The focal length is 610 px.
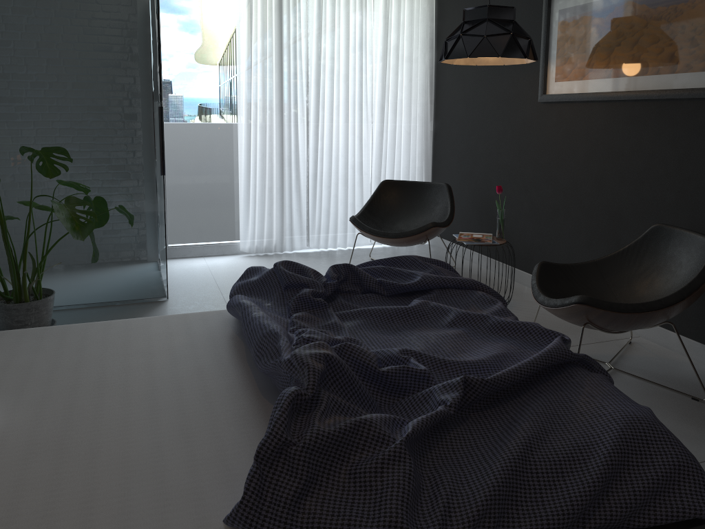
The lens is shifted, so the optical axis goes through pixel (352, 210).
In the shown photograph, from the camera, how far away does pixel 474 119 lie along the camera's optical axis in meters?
5.07

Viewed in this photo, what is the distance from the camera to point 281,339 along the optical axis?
1577 mm

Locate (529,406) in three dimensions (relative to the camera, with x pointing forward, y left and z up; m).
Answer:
(1.52, -0.44, -0.49)

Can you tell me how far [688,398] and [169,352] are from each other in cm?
225

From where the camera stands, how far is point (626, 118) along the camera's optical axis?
11.5 ft

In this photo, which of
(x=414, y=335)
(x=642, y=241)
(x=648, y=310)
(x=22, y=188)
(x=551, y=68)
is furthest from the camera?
(x=551, y=68)

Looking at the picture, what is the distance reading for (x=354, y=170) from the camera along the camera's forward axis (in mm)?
5547

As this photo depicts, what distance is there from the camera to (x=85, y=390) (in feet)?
5.74

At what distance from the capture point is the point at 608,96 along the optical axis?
11.8 feet

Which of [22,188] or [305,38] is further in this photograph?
[305,38]

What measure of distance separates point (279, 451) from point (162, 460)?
357 mm

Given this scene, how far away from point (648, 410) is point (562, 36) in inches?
120

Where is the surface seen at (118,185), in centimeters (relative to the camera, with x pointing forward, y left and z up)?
(384, 147, 15)

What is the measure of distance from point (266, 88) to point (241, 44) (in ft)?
1.34

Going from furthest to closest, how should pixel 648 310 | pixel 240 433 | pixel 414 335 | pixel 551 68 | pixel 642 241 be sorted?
pixel 551 68 > pixel 642 241 > pixel 648 310 > pixel 414 335 > pixel 240 433

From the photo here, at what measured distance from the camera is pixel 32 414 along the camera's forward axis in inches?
63.4

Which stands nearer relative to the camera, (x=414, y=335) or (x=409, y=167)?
(x=414, y=335)

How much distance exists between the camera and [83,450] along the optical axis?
144 cm

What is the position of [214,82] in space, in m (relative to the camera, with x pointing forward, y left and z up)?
(5.15, 1.17, 1.08)

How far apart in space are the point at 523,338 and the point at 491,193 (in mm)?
3073

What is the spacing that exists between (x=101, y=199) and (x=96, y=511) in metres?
2.55

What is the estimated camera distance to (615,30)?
140 inches

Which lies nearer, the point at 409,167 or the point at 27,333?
the point at 27,333
